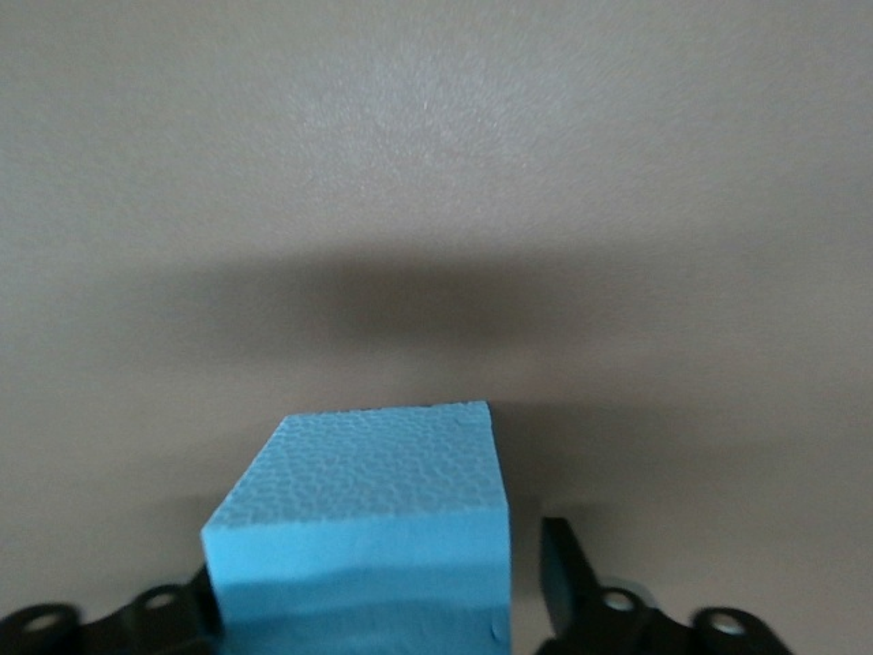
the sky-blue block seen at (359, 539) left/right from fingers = left 0.5 centimeters
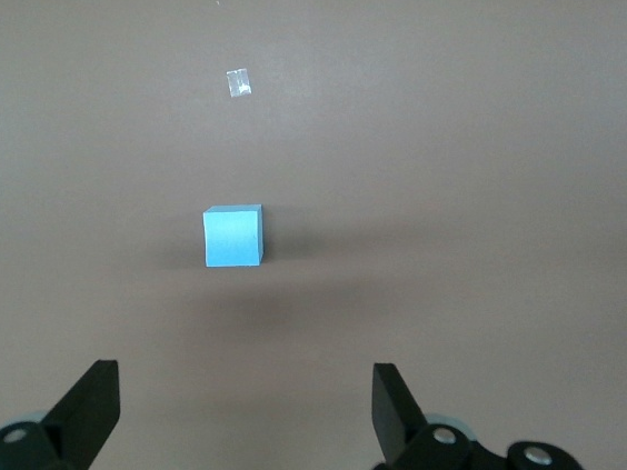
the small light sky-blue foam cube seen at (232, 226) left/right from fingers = left 3.5 centimeters
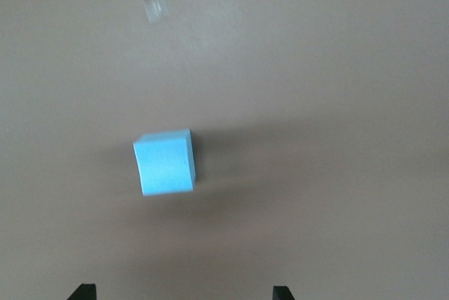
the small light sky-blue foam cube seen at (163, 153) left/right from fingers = left 3.4 centimeters
